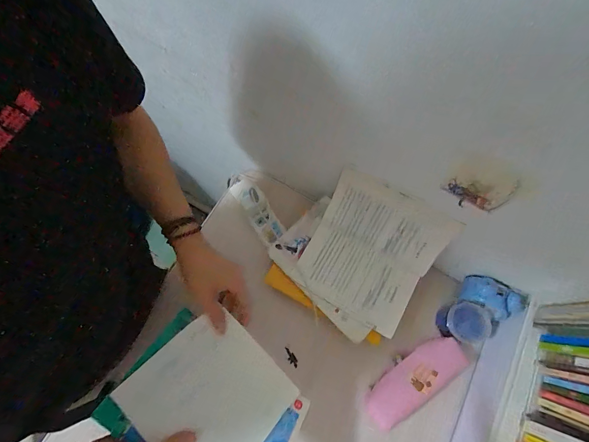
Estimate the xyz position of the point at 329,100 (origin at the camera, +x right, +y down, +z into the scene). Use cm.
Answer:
(4.6, -15.3, 38.8)

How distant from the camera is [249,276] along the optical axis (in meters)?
0.561

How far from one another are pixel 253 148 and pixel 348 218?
0.761 ft

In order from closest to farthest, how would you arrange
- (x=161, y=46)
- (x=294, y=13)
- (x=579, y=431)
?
(x=294, y=13) < (x=579, y=431) < (x=161, y=46)

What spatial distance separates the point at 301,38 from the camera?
316 millimetres

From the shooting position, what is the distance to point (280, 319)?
567 millimetres

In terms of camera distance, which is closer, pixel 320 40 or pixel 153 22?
pixel 320 40

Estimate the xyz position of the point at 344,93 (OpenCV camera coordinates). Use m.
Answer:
(0.060, -0.153, 0.364)

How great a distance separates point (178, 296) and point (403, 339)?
421mm

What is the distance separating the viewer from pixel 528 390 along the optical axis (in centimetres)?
45.3

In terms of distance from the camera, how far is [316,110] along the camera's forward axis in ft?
1.368

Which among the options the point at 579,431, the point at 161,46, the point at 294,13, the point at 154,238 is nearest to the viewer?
the point at 294,13

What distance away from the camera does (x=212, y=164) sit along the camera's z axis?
0.704m

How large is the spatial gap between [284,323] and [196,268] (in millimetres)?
238

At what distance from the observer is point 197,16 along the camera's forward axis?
15.05 inches

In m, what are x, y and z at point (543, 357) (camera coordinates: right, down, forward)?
(0.372, 0.203, 0.452)

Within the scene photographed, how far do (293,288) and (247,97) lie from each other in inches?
13.11

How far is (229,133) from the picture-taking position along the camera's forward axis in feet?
1.959

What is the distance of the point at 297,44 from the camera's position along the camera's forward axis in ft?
1.073

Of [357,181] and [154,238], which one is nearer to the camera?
[357,181]

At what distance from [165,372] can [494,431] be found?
0.487 meters

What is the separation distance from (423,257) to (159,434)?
46.2cm

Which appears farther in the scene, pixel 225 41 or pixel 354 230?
pixel 354 230
